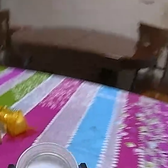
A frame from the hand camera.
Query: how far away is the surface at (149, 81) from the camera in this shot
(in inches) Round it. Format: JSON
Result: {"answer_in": 76}
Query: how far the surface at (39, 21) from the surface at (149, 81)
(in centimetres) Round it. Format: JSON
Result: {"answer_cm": 144}
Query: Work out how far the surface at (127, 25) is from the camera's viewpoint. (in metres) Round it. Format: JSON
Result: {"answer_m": 2.02}
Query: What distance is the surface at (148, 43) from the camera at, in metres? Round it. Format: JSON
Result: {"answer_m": 1.97}
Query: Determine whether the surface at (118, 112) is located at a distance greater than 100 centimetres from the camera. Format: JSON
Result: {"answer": false}
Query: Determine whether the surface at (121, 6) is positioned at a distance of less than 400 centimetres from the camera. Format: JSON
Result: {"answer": true}
